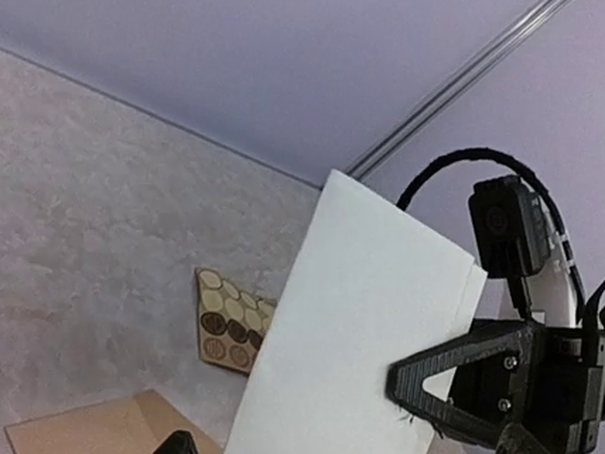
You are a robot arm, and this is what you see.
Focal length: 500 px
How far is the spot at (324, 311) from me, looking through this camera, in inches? 7.3 inches
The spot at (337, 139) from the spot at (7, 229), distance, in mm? 640 millimeters
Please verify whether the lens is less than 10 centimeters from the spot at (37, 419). no
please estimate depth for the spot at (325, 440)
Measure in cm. 18.2 centimeters
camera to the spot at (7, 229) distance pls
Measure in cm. 35.6 centimeters
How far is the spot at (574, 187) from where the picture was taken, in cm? 73.5 centimeters
